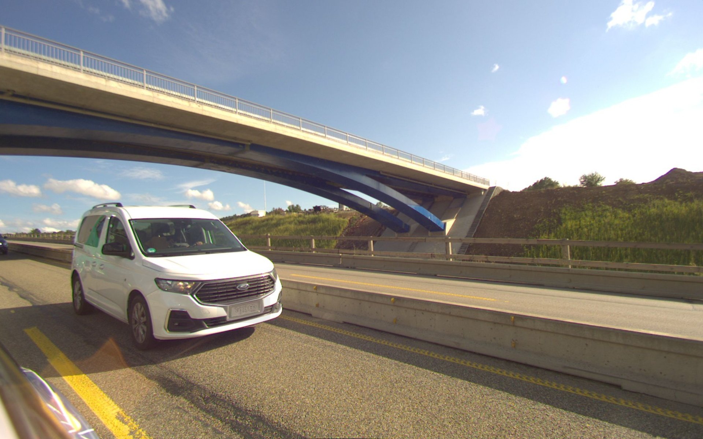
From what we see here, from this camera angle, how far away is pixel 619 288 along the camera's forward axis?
8.75 metres

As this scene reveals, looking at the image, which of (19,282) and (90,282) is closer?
(90,282)

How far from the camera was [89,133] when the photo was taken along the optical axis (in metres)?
17.8

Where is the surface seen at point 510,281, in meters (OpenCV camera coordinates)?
(4.70, 1.77, 10.43)

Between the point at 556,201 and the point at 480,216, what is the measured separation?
28.6 ft

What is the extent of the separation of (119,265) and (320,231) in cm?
5728

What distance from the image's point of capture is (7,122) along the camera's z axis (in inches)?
598

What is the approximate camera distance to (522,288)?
9233mm

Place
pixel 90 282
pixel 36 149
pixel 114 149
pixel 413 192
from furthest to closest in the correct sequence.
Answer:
pixel 413 192 > pixel 114 149 > pixel 36 149 > pixel 90 282

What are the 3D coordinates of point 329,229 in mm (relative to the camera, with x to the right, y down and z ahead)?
(-2806, 1856, 60988)

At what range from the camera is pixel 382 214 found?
44.7 metres

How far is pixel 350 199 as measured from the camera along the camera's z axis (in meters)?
40.2

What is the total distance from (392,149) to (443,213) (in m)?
20.9

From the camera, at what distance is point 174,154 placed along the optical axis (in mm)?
25058

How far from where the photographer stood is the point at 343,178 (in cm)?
3220

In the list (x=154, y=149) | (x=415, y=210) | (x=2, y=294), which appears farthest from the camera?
(x=415, y=210)

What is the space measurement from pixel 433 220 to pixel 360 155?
17.9 meters

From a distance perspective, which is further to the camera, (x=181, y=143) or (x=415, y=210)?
(x=415, y=210)

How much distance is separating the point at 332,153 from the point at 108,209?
22.8 metres

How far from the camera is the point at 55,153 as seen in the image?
69.5 feet

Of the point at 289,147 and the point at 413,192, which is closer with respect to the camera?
the point at 289,147

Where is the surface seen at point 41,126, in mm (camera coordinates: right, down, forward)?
(-13392, -3920, 16058)

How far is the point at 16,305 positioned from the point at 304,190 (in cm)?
3019
